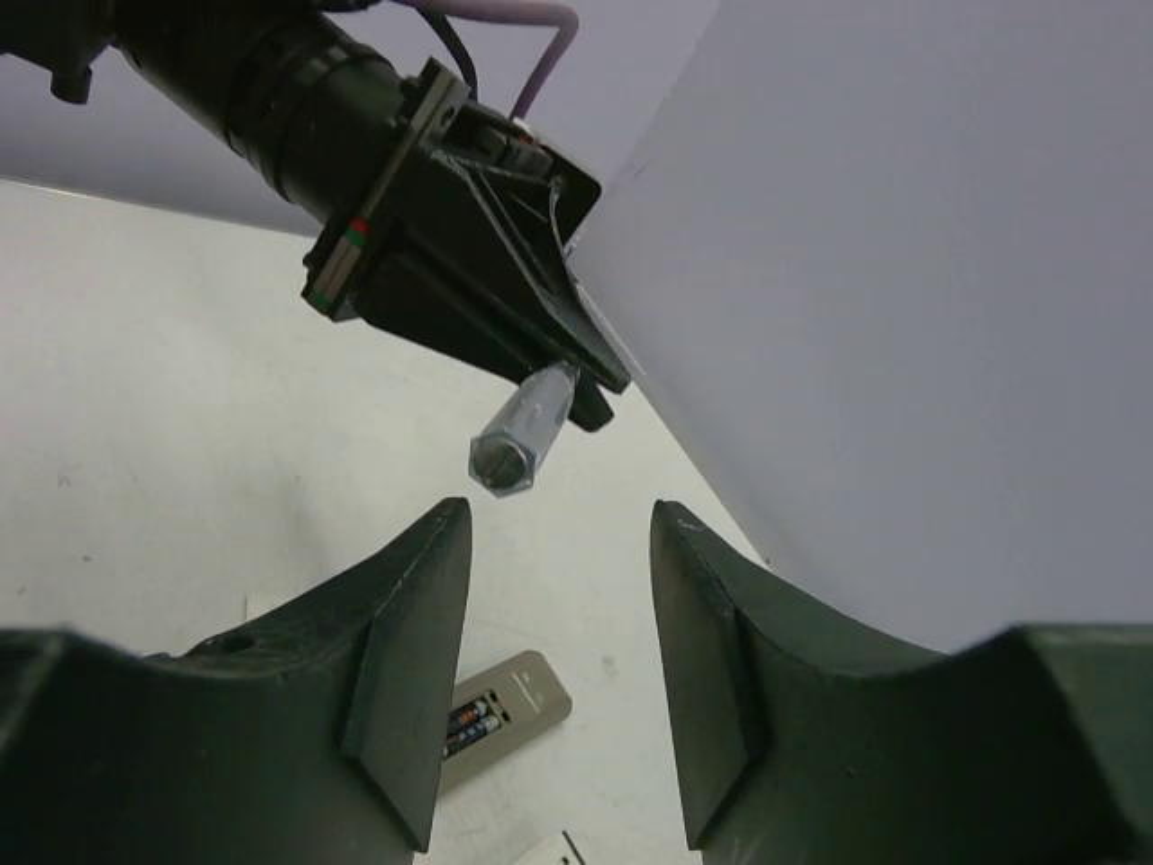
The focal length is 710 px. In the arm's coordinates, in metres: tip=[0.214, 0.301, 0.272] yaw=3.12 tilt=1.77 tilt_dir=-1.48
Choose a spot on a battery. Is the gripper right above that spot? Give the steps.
Battery: pixel (471, 734)
Going straight down, the gripper lands: below the picture
Error right in the picture ≈ 0.085 m
Error up in the picture ≈ 0.102 m
Picture right, in the arm's axes = (cos(yaw), sin(yaw)) = (cos(3.12), sin(3.12)) = (-1.000, 0.022)
Picture up, in the arm's axes = (-sin(yaw), cos(yaw)) = (-0.022, -1.000)
Move = error right · picture right + error up · picture up = 0.085 · (-1.000, 0.022) + 0.102 · (-0.022, -1.000) = (-0.087, -0.100) m
New position = tip + move = (0.214, 0.301) + (-0.087, -0.100) = (0.127, 0.201) m
Length of the move = √((-0.087)² + (-0.100)²) = 0.133 m
Lined up (within 0.02 m)? 0.133 ≥ 0.02, so no
